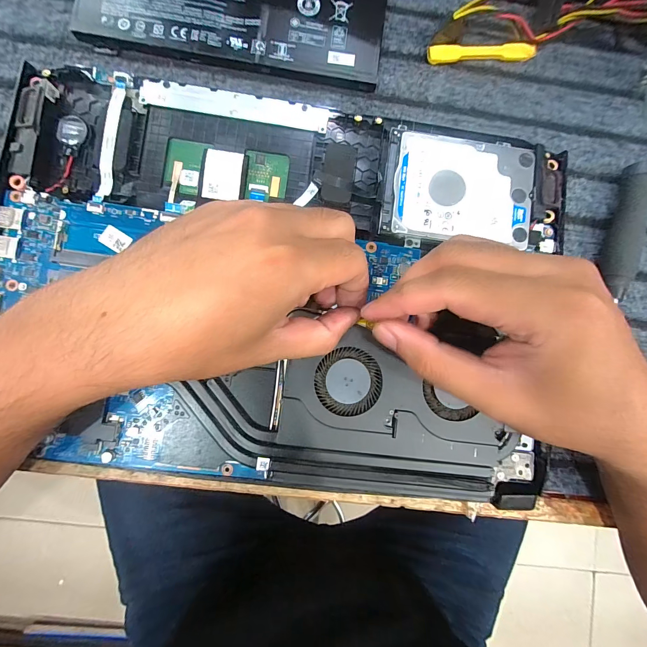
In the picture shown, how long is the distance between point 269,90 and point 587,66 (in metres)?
0.243

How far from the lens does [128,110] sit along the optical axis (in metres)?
0.207

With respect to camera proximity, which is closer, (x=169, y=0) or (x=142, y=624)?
(x=169, y=0)

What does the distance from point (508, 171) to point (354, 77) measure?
128 millimetres

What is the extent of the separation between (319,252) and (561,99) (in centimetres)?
25.5

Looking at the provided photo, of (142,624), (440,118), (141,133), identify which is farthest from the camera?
(142,624)

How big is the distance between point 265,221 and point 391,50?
0.209m

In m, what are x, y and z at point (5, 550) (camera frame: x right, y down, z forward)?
(-0.902, 0.644, 0.900)

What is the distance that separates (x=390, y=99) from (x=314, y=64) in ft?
0.195

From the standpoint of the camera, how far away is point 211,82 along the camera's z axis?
225mm

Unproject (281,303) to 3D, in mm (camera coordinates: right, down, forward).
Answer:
(-16, -8, 124)

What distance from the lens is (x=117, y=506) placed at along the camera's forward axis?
16.49 inches

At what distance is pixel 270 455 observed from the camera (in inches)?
7.56

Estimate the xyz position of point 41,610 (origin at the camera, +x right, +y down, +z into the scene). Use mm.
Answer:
(-808, 821, 908)

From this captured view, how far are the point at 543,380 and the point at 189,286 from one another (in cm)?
14.3

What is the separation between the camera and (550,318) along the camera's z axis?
0.118m

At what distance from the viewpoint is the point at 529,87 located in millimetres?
239

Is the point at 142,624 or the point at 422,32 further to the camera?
the point at 142,624

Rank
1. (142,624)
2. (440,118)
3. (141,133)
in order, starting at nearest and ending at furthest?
(141,133), (440,118), (142,624)

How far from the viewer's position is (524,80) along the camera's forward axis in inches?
9.44

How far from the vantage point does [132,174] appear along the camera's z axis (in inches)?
8.15

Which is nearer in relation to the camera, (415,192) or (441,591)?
(415,192)

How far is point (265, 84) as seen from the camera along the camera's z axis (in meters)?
0.228
